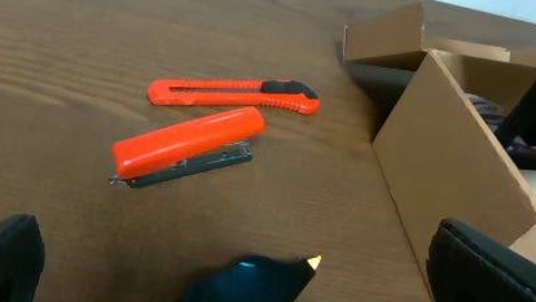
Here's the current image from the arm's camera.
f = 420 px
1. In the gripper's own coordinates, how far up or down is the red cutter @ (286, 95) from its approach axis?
Down: 90 millimetres.
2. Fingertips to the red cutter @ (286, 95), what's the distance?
272 millimetres.
